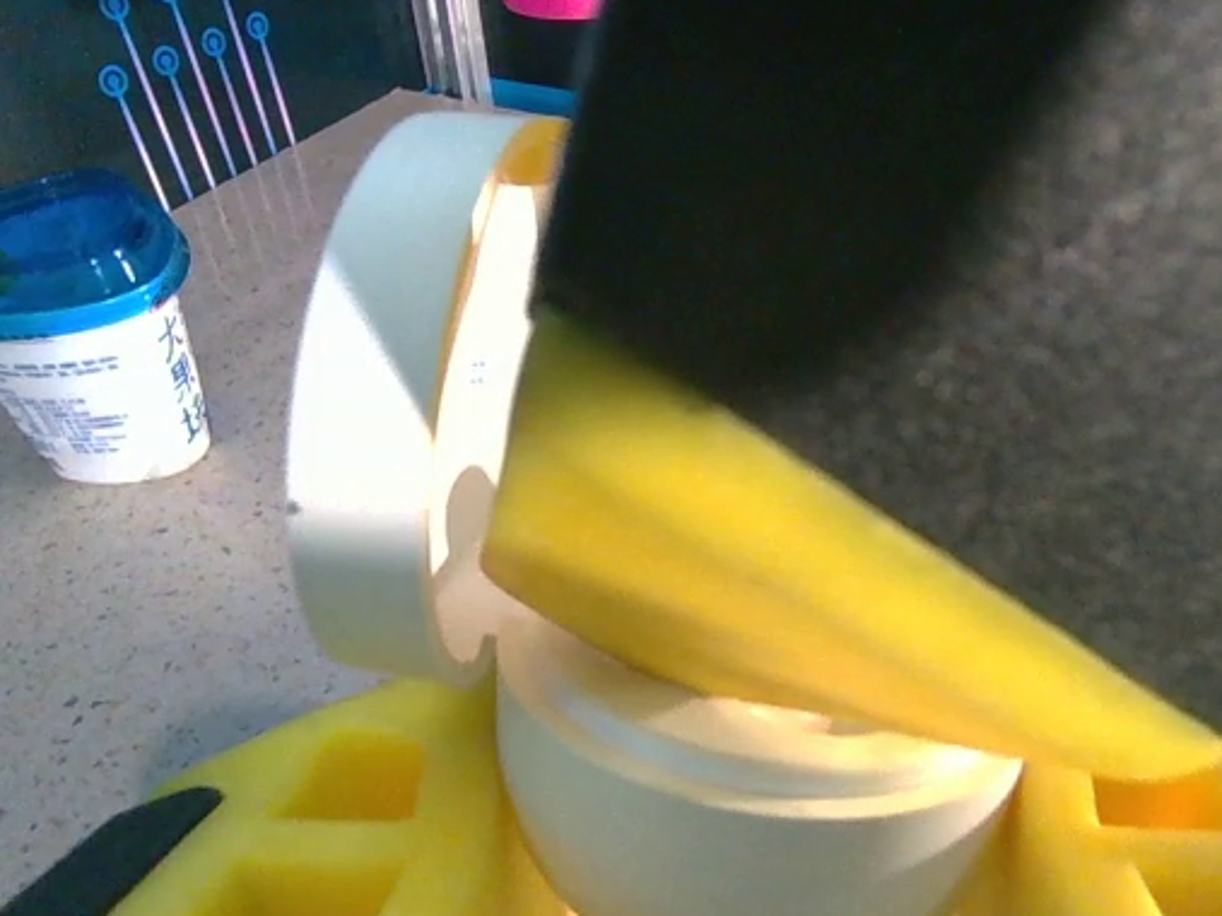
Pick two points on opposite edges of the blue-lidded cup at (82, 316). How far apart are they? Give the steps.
True size: about 12.9 cm
Endpoints: (67, 171), (100, 480)
Size in the image = sqrt((100 - 67)^2 + (480 - 171)^2) = 311 px
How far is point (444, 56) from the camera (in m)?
0.771
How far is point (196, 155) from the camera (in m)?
0.603
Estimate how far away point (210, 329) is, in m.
0.492
